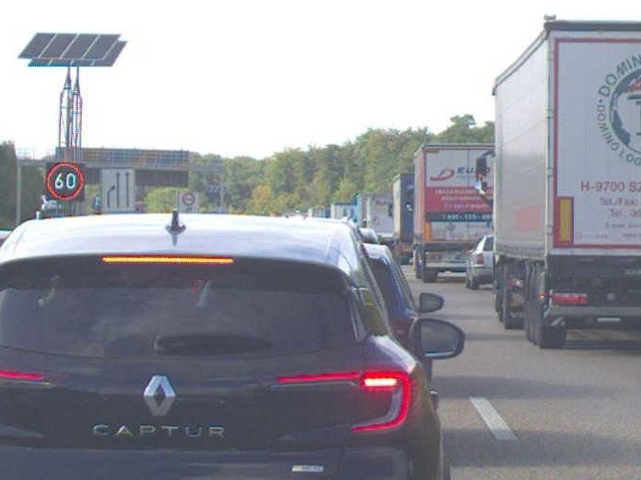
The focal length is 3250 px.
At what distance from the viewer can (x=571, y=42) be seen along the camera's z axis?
126ft

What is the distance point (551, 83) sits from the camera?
38.2 metres

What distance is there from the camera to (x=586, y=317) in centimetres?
4097

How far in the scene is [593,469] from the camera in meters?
20.5

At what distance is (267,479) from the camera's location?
9553mm

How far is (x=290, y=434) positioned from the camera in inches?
376
